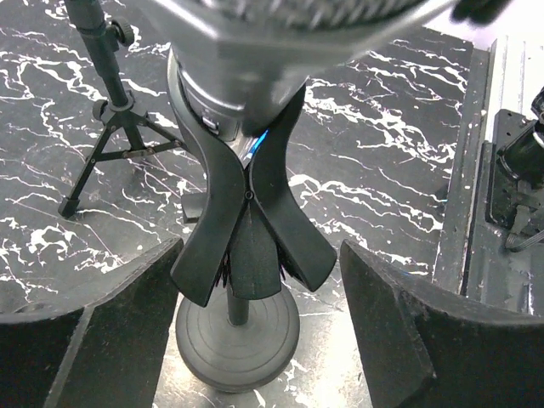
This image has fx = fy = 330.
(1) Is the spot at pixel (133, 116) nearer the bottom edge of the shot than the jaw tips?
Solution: No.
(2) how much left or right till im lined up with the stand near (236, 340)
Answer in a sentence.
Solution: The side-to-side move that centers the gripper on the stand near (236, 340) is 0.024 meters to the left.
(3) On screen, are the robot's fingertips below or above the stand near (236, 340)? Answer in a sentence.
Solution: In the picture, the robot's fingertips are above the stand near (236, 340).
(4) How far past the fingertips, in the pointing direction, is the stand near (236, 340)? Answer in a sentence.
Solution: Only counting the approach direction, the stand near (236, 340) is forward of the fingertip plane by 0.017 meters.
